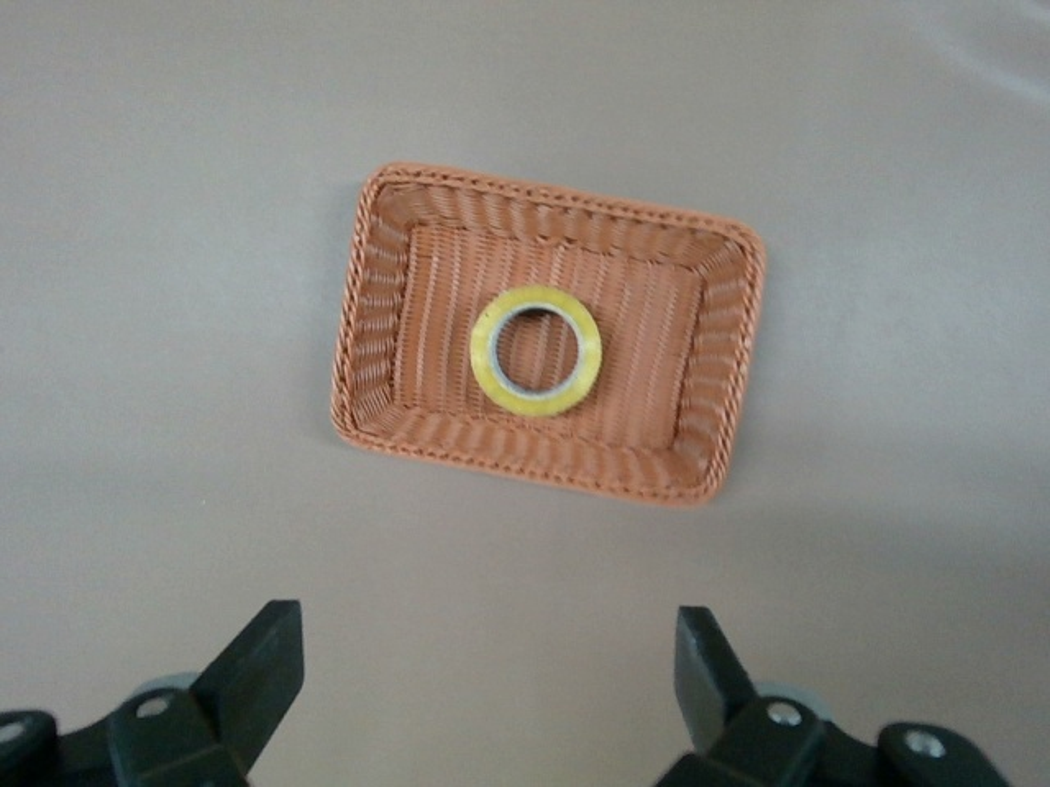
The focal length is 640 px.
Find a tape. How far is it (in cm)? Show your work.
Position in the image: (501, 389)
Opposite edges: (471, 350), (601, 350)
Span in pixels = 601 - 471 = 130 px
True span ≈ 11.4 cm
Distance = focal length × true span / span in pixels = 640 × 11.4 / 130 = 56.1 cm
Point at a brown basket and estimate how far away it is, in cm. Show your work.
Position in the image: (668, 279)
Opposite edges: (345, 296), (745, 371)
Span in pixels = √((745 - 345)² + (371 - 296)²) = 407 px
True span ≈ 34.3 cm
Distance = focal length × true span / span in pixels = 640 × 34.3 / 407 = 53.9 cm
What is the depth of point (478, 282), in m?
0.59
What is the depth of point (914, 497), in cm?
59.8
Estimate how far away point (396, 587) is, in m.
0.62
